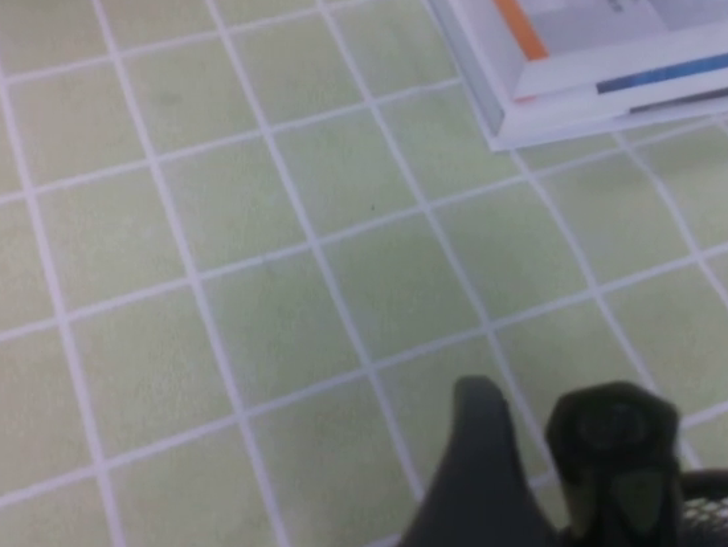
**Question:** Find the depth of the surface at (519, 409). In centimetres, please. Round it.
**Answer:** Roughly 24 cm

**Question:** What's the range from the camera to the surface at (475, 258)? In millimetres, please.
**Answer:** Roughly 259 mm

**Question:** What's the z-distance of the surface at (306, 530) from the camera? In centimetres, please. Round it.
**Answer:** Roughly 22 cm

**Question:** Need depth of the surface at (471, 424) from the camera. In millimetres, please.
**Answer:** Roughly 95 mm

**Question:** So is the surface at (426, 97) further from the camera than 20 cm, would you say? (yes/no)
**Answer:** Yes

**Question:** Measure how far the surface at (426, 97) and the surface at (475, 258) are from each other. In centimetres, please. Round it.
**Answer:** Roughly 7 cm

